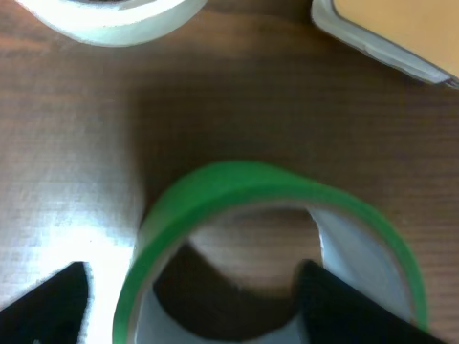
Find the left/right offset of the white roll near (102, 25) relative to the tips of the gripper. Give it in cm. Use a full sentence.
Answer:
The left-right offset of the white roll near (102, 25) with respect to the end effector is 3.2 centimetres to the left.
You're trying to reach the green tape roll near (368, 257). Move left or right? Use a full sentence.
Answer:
To grasp the green tape roll near (368, 257), the jaws have to slide right.
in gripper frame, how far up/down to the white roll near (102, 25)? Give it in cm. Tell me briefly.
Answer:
You'd move 7.3 centimetres up.
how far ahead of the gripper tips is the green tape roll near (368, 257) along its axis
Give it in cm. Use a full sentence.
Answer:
The approach depth from the fingertips to the green tape roll near (368, 257) is about 3.0 centimetres.
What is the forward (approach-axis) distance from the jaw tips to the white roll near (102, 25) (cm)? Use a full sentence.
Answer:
Along where the gripper points, the separation between its tips and the white roll near (102, 25) is 4.9 centimetres.
